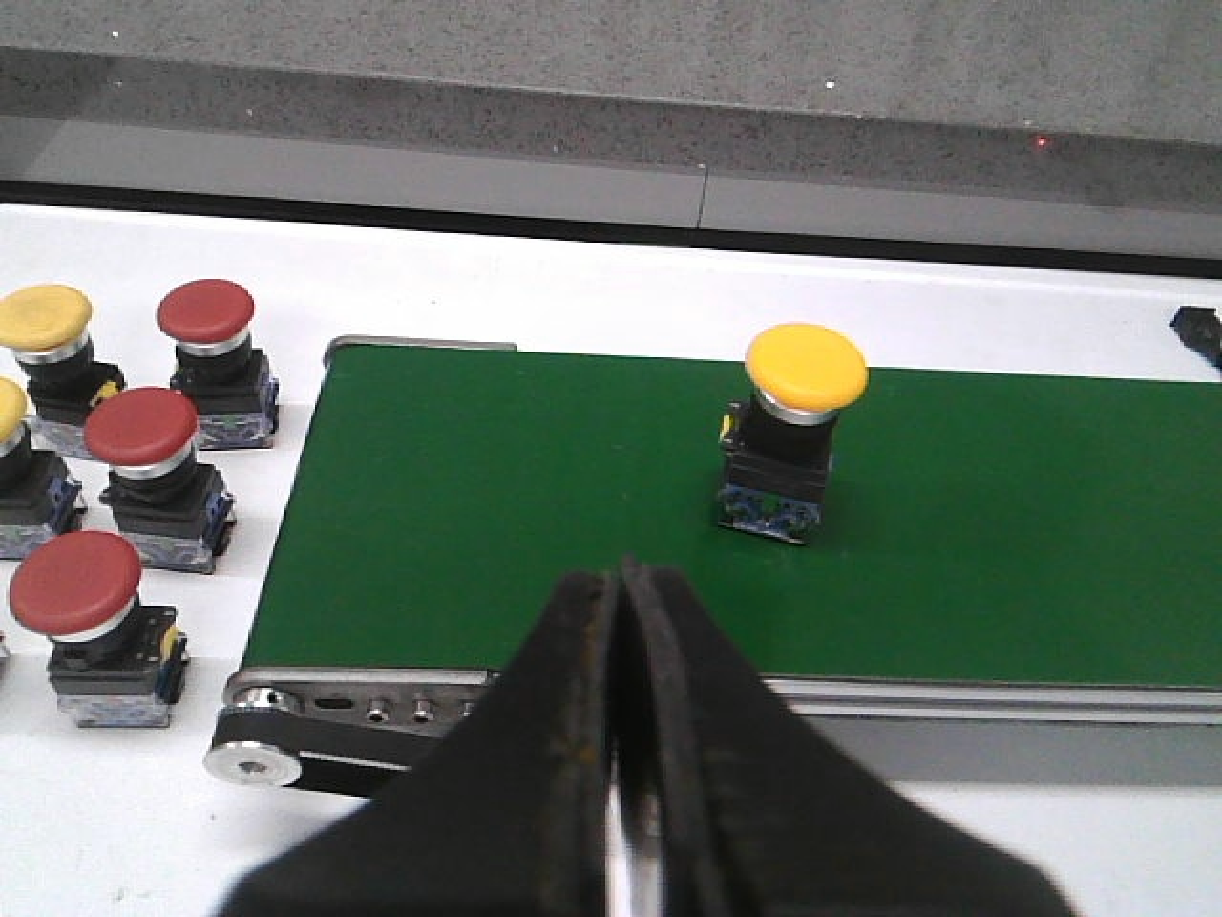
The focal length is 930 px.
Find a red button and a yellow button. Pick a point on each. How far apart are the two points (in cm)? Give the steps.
Red button: pixel (79, 581), depth ~ 29.6 cm
Yellow button: pixel (804, 363), depth ~ 29.4 cm
Offset across the image ~ 23.7 cm
Depth offset = 29.6 - 29.4 = 0.2 cm
Distance = sqrt(offset across the image**2 + depth offset**2) = sqrt(23.7**2 + 0.2**2) = 23.7 cm
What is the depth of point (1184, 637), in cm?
32.0
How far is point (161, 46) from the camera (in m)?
0.495
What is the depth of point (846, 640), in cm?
30.9
